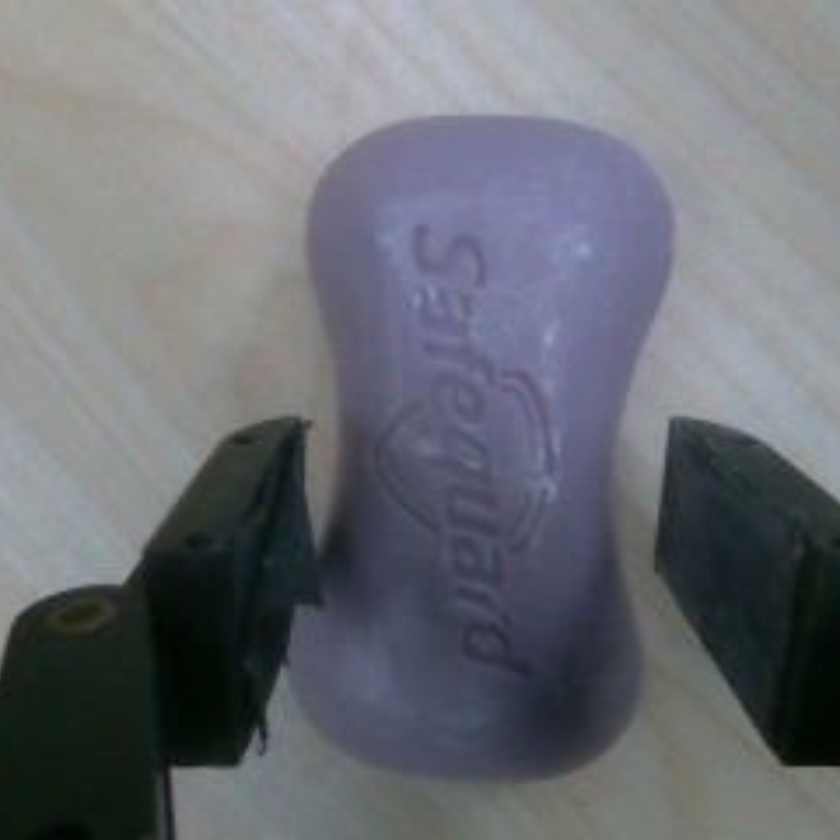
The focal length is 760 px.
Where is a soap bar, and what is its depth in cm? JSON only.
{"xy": [481, 435], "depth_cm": 8.4}
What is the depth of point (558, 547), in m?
0.086
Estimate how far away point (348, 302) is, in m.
0.088
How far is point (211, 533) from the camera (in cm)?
7.1
